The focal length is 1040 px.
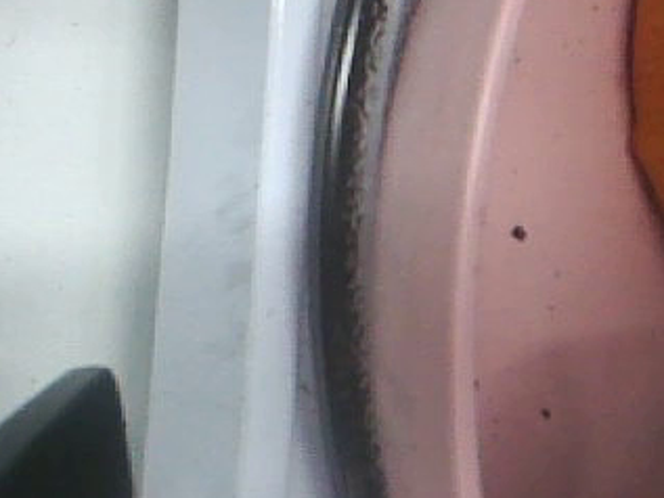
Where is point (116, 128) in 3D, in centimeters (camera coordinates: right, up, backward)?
(-3.3, 1.9, -16.7)

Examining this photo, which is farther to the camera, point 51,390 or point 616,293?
point 616,293

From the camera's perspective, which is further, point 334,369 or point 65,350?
point 65,350

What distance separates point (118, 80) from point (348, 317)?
0.057m

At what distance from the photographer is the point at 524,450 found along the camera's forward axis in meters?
0.174

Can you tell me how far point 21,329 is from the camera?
16.2 centimetres

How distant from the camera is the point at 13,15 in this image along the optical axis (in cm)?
15.5

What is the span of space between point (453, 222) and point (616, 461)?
0.301 ft

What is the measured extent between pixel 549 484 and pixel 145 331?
72 mm

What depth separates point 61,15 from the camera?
15.9cm

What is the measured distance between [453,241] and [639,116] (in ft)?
0.252

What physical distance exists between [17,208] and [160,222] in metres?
0.023

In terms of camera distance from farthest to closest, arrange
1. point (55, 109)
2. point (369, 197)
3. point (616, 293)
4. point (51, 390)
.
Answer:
point (616, 293) → point (55, 109) → point (369, 197) → point (51, 390)

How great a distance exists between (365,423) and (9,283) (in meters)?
0.058

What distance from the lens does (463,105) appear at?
4.62 inches

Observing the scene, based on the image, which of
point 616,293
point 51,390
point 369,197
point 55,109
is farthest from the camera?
point 616,293

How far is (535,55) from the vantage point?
0.543ft

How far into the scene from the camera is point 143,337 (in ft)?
0.569

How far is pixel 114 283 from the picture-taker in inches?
6.68

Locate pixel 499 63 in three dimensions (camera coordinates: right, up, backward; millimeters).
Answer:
(19, 21, -114)

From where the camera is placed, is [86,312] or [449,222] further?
[86,312]

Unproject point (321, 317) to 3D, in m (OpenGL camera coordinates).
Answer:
(-0.001, -0.009, -0.140)

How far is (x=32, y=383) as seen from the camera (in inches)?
4.19
